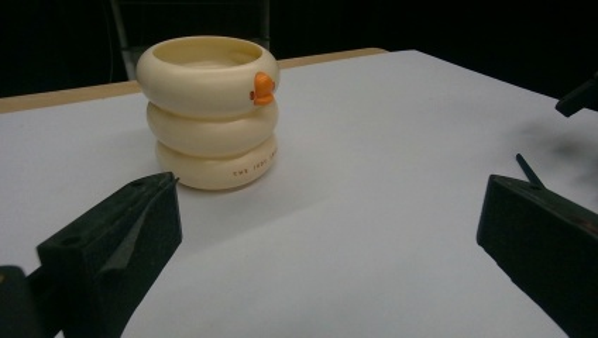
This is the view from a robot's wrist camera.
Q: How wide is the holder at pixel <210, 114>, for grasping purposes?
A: 96 millimetres
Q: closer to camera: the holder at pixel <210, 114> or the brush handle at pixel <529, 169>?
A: The holder
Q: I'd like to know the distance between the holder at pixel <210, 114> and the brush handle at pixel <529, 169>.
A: 312 millimetres
